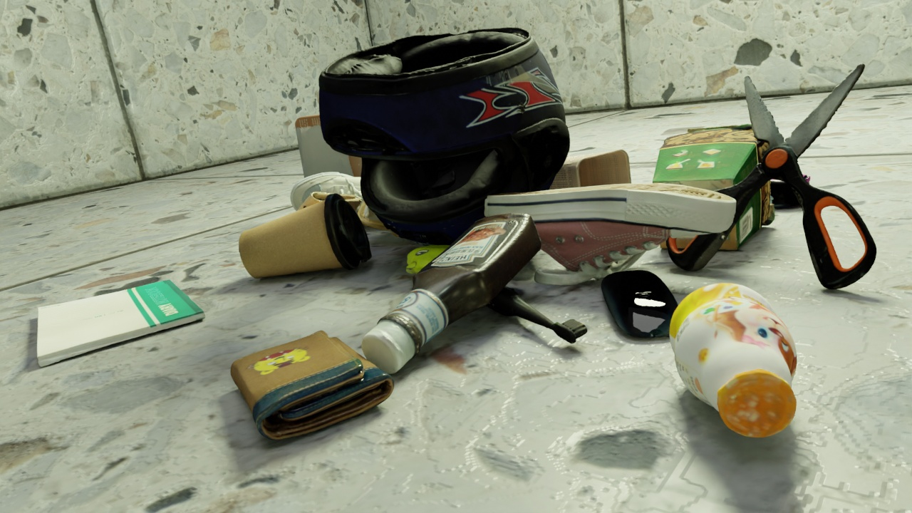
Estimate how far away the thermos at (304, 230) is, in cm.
78.4
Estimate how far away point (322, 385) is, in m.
0.44
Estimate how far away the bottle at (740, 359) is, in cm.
36.1
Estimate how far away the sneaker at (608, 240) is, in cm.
61.4
